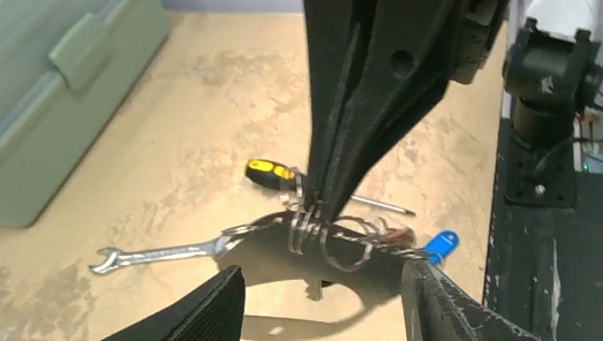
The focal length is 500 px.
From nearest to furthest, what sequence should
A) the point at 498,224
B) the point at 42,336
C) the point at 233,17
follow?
the point at 498,224 → the point at 42,336 → the point at 233,17

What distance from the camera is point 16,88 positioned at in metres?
0.589

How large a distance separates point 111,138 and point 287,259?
55.3 centimetres

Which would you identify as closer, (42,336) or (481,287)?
(481,287)

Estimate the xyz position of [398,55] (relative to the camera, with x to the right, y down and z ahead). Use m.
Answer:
(0.030, -0.035, 0.152)

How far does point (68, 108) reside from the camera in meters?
0.642

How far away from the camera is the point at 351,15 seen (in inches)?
5.85

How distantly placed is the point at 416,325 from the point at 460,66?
105 mm

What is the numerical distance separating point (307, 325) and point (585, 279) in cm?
26.1

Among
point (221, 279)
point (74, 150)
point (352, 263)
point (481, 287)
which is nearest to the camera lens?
point (221, 279)

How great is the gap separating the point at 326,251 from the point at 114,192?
479 millimetres

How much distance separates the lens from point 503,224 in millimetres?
484

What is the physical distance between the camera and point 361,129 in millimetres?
170

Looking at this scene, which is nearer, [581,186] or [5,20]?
[581,186]

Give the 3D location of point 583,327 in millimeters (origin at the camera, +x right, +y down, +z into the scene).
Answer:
(244, 136, 397)

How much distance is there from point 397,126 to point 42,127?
528mm

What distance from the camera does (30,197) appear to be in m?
0.610

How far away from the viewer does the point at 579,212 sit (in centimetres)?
46.7

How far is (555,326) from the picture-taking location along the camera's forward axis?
0.403m

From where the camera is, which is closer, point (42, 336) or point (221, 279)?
point (221, 279)

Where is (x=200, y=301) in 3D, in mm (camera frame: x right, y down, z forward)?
(-21, 28, 108)

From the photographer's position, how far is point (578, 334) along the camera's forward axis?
394mm

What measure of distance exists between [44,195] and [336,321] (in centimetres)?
39.5
